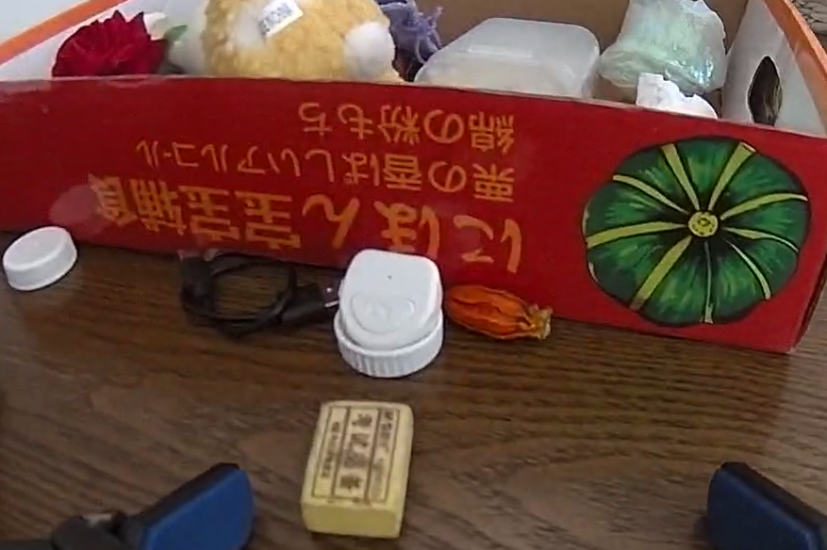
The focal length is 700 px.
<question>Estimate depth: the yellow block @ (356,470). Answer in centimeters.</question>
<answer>~15.1 cm</answer>
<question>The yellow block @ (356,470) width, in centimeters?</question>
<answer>~2.3 cm</answer>
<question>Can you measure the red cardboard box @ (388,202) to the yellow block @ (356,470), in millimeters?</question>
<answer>~79 mm</answer>
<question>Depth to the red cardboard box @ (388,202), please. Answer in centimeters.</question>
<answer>~19.5 cm</answer>
